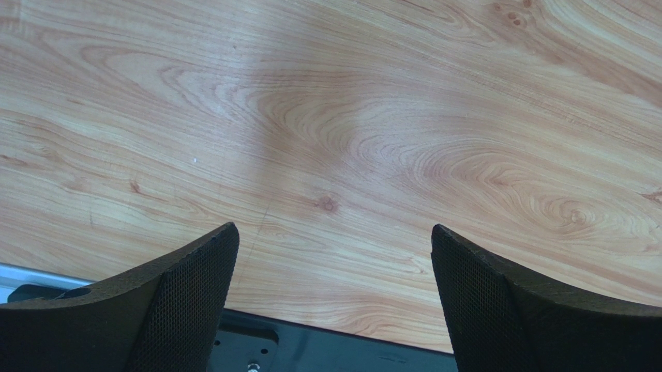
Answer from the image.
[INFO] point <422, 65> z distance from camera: 20.9 cm
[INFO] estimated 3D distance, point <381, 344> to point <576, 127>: 23.7 cm
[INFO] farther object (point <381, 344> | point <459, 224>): point <381, 344>
